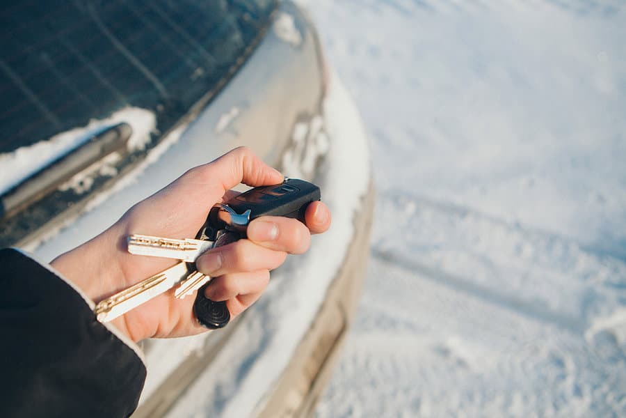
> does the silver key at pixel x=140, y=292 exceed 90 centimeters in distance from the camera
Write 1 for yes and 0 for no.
0
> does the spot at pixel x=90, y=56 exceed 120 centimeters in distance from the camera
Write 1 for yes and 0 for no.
0
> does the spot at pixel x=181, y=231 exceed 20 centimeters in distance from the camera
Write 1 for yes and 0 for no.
1
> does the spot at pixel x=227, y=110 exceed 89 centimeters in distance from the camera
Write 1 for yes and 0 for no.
0
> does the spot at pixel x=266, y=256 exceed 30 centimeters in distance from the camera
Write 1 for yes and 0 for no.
1
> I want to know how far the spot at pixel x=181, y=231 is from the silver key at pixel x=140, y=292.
about 6.0 centimeters
